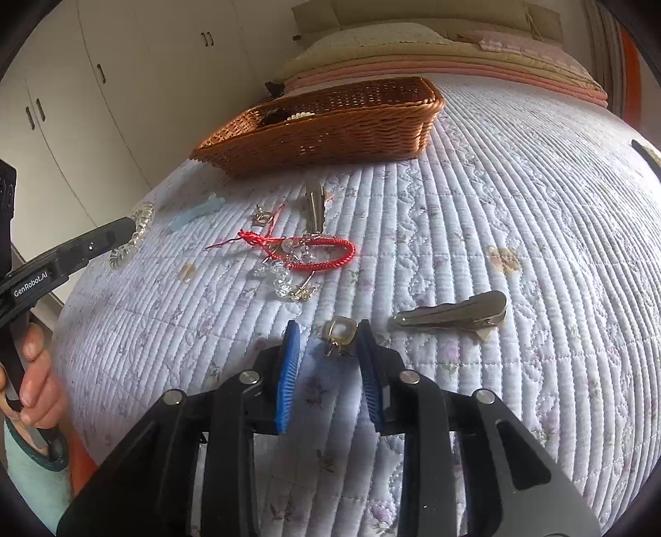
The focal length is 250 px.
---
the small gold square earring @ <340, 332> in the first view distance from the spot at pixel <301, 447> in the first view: 6 cm.
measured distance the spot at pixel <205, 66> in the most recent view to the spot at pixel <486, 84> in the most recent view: 159 cm.
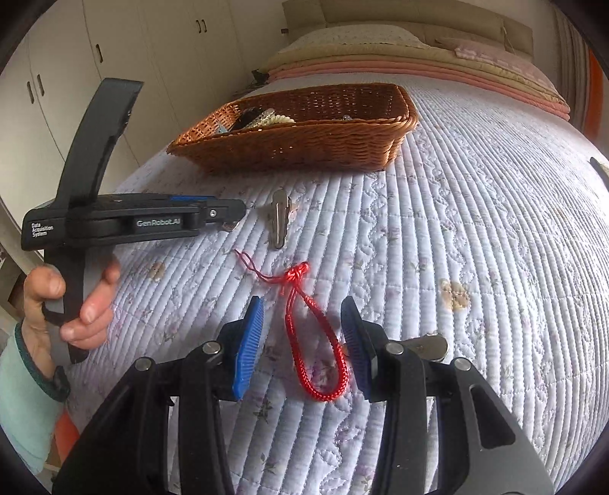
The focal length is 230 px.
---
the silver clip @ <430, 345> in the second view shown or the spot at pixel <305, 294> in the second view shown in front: The silver clip @ <430, 345> in the second view shown.
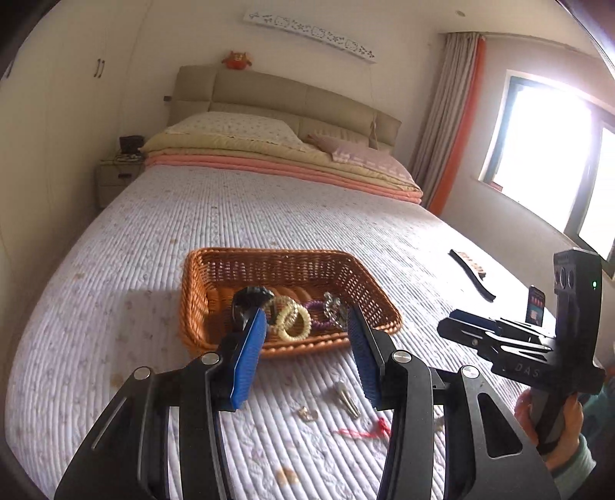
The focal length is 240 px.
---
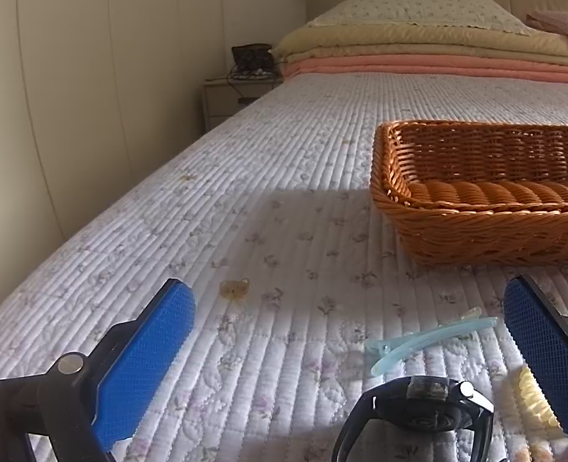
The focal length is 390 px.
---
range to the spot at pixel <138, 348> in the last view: 9 cm.
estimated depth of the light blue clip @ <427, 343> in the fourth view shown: 19 cm.
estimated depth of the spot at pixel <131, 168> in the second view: 93 cm.
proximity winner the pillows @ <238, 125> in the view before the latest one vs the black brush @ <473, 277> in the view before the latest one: The black brush.
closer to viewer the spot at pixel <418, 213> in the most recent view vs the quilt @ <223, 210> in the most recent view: The spot at pixel <418, 213> in the most recent view.
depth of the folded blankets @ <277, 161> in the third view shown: 113 cm.
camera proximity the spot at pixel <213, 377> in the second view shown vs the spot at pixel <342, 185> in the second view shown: The spot at pixel <213, 377> in the second view shown.
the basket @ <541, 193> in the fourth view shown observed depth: 29 cm.
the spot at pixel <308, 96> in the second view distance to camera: 30 cm.
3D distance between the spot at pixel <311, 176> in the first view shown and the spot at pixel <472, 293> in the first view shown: 19 cm.
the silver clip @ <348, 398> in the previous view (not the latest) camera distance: 25 cm.
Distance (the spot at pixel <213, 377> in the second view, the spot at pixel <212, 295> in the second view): 10 cm.
